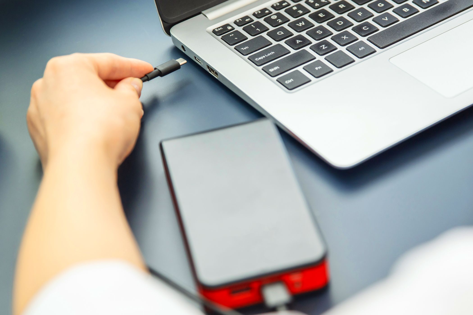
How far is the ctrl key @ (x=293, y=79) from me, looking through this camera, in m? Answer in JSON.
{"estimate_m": 0.448}
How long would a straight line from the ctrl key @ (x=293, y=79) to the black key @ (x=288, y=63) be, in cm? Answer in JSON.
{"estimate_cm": 1.8}
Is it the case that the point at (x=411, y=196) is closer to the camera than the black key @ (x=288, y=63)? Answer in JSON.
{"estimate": true}
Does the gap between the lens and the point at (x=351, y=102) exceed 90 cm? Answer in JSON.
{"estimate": false}
